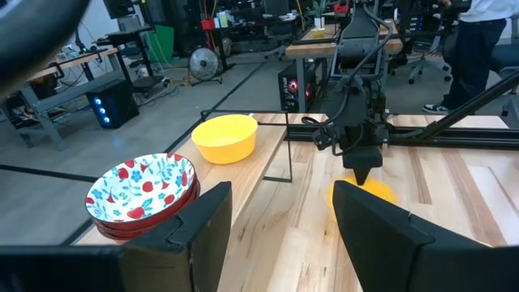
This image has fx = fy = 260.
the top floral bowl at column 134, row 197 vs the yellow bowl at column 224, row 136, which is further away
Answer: The yellow bowl.
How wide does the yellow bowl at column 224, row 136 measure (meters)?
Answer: 0.10m.
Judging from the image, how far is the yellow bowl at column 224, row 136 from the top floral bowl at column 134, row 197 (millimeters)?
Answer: 192mm.
